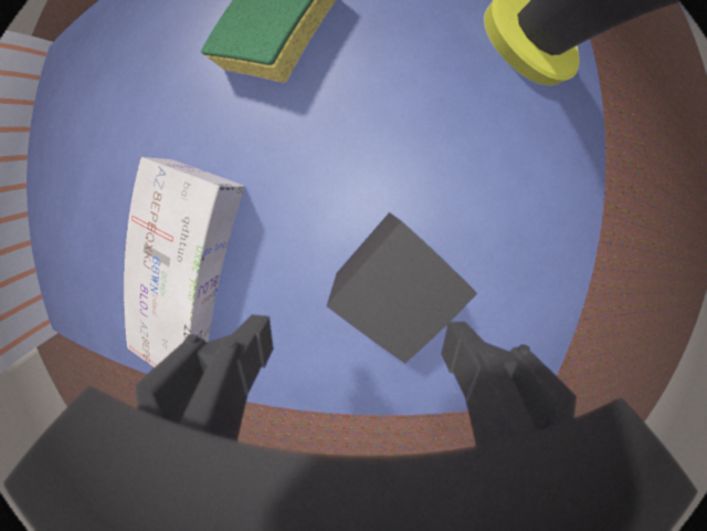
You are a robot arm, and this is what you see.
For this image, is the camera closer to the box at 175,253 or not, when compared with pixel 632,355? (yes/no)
Yes
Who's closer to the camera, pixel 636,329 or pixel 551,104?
Closer: pixel 551,104
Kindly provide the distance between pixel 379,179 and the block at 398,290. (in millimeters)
Roughly 80 mm in a straight line.
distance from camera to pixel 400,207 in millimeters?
Pixel 400,207 sits about 172 mm away.
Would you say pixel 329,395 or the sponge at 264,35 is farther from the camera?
Pixel 329,395 is deeper.
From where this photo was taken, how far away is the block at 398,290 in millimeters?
Estimated at 128 mm.
